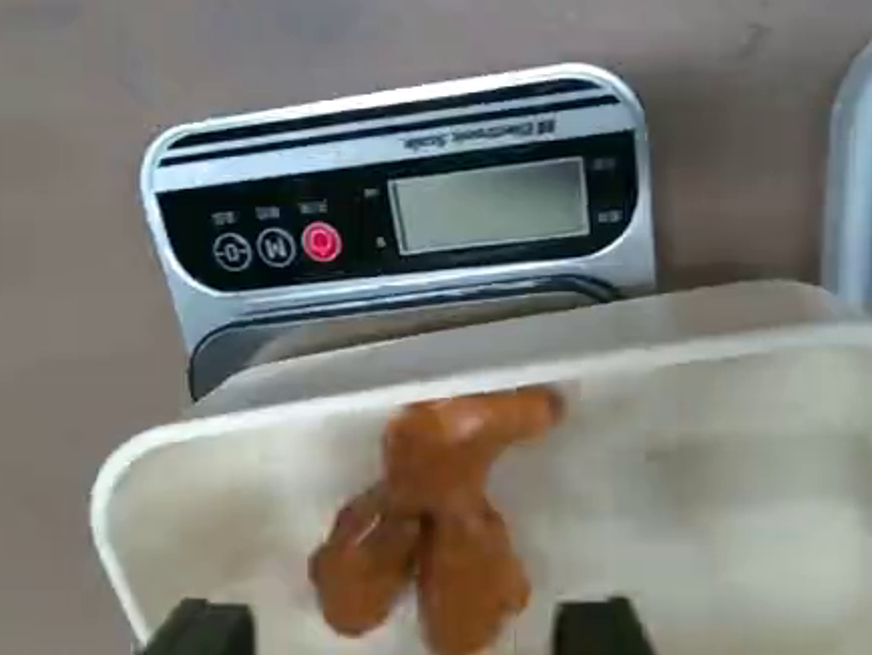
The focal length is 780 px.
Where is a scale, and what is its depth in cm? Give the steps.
Pixel: (338, 224)
Edges: (163, 268), (648, 154)
Apparent size = √((648 - 163)² + (268 - 154)²) = 498 px
Physical size ≈ 14.8 cm
Distance = focal length · physical size / apparent size = 780 · 14.8 / 498 = 23.2 cm
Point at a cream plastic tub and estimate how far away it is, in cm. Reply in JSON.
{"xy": [766, 467], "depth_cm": 21.3}
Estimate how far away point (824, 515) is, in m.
0.21
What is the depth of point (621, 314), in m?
0.19
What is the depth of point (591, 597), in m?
0.24
